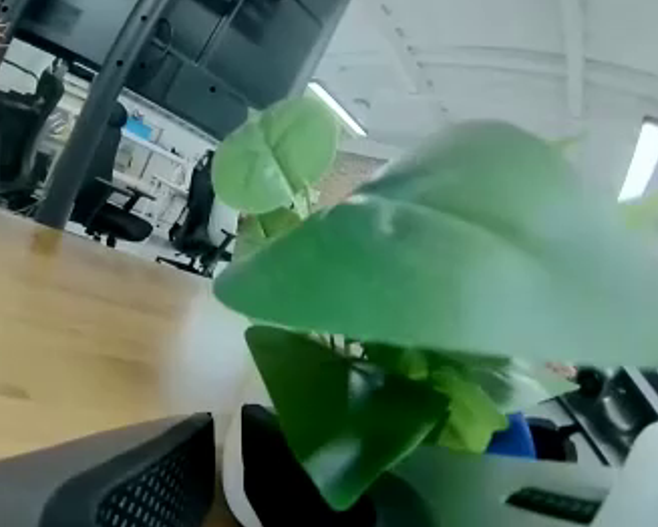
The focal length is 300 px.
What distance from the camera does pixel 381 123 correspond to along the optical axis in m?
4.137

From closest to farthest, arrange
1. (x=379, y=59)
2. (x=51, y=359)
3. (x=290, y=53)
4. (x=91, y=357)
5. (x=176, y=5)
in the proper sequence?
(x=51, y=359), (x=91, y=357), (x=176, y=5), (x=290, y=53), (x=379, y=59)

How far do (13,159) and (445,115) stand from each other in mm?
4040

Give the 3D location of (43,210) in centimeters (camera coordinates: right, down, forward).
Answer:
(-47.1, -9.8, 36.0)

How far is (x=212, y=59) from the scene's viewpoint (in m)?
0.565

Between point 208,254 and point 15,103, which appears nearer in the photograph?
point 15,103

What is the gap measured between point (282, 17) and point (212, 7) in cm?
19.6

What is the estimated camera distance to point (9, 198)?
94.9cm

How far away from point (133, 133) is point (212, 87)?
269.3 cm

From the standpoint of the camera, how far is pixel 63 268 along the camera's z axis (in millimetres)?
219

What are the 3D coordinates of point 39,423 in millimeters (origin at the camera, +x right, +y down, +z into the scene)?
(-128, 78, 88)

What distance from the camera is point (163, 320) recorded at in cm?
25.9

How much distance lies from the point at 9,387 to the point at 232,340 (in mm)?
227

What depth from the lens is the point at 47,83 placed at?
2.834ft

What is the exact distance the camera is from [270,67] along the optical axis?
0.684m

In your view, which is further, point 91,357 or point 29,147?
point 29,147

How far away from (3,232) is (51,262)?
0.074 m

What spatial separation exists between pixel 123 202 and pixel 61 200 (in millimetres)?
1607

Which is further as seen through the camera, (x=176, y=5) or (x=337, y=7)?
(x=337, y=7)

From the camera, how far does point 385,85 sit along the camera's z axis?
332.7cm

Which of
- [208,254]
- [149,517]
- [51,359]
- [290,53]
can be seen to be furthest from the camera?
[208,254]

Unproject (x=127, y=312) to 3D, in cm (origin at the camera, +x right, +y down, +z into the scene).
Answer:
(-17.7, 4.6, 22.9)

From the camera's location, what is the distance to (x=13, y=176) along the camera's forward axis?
902 mm
